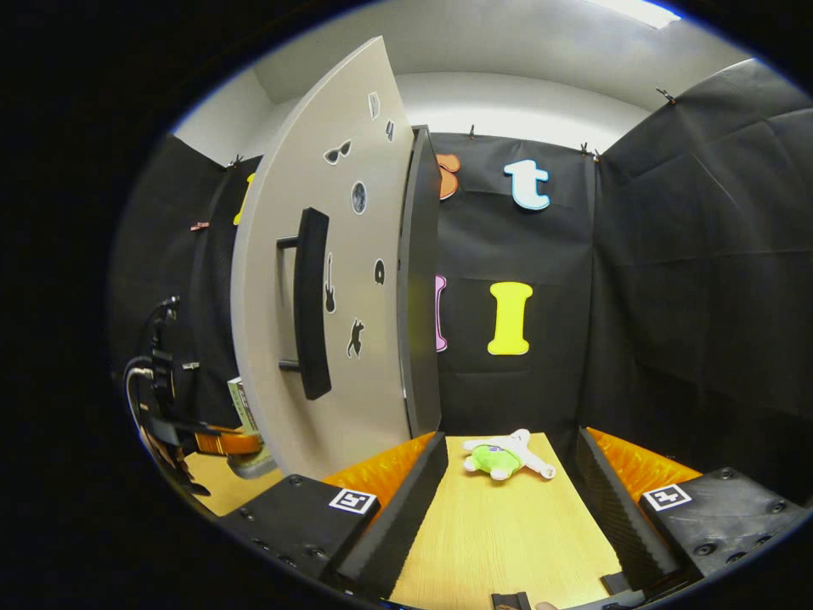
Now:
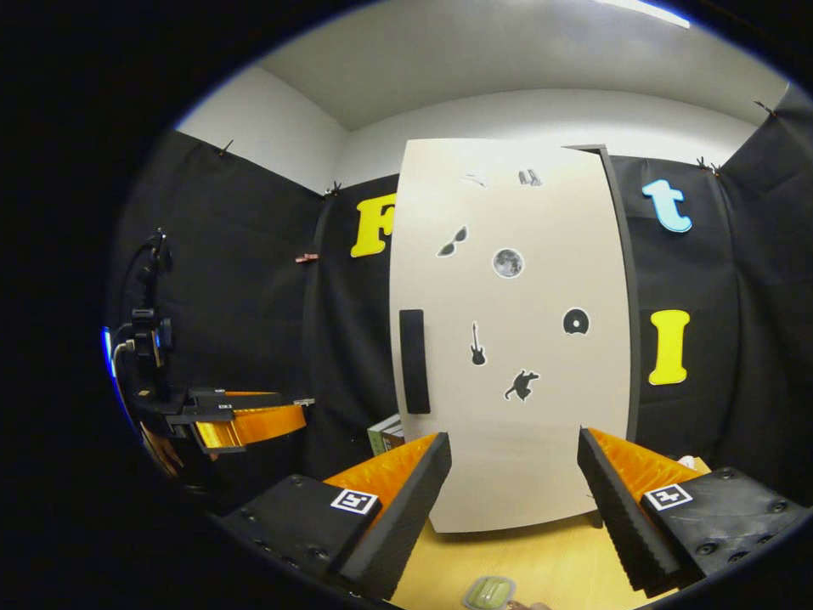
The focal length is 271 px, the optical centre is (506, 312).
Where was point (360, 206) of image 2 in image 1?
[250, 177]
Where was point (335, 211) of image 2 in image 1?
[230, 182]
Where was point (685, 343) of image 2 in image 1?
[527, 316]
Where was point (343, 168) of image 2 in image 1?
[253, 141]
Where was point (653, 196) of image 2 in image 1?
[514, 174]
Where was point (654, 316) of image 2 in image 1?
[493, 287]
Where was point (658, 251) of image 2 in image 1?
[509, 225]
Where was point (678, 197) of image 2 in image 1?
[542, 177]
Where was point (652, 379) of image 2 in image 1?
[491, 348]
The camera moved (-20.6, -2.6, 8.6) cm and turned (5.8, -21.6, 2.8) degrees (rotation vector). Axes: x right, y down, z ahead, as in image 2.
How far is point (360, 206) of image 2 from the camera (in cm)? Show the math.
Match in image 1: (250, 177)
Lens distortion: too large to triangulate
Estimated depth ≈ 100.9 cm
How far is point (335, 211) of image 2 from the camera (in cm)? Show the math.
Match in image 1: (230, 182)
Lens distortion: too large to triangulate
Estimated depth ≈ 101.8 cm
